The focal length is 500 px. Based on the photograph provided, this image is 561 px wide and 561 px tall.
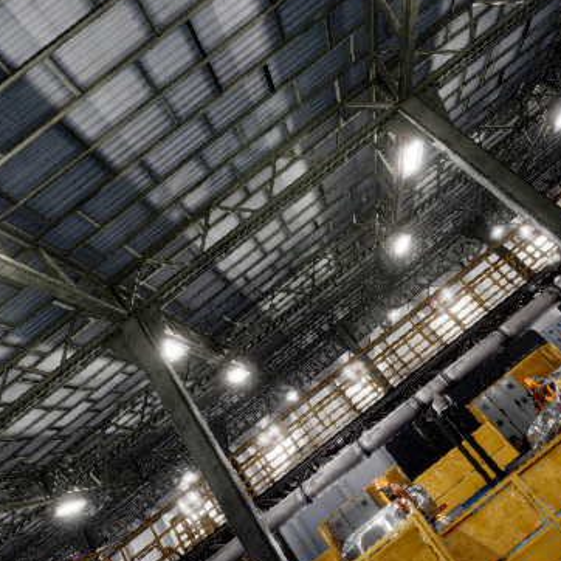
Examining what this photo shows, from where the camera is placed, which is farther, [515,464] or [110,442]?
[110,442]

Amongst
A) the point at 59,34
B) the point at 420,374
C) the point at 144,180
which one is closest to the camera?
the point at 59,34

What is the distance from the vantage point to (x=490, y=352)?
1511 cm

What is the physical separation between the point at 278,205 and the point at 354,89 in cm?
327

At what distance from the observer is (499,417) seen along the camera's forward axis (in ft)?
76.8

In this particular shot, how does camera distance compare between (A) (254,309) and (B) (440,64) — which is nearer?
(B) (440,64)

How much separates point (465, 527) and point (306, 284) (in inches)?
418

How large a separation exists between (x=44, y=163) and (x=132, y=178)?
1.87 m

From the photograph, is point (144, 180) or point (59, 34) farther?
point (144, 180)

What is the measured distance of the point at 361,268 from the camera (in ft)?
79.8

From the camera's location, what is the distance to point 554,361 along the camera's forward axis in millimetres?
23763

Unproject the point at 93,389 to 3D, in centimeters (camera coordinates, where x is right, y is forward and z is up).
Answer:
(-577, 1525, -326)

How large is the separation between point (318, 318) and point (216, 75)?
63.6 feet

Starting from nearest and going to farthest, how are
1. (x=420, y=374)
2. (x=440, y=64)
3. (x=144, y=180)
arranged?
1. (x=144, y=180)
2. (x=440, y=64)
3. (x=420, y=374)

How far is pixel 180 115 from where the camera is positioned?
8.16 m

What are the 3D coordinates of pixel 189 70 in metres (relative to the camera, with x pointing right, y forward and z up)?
(-1.45, 7.38, 3.36)

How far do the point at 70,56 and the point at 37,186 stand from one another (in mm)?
2320

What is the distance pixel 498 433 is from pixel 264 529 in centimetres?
1558

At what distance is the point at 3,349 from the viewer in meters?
10.5

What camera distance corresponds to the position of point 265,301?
18914 millimetres

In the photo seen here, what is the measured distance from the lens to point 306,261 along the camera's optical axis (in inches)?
719

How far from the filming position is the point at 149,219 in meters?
10.1

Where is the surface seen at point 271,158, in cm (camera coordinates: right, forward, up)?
(-22, 1095, 277)
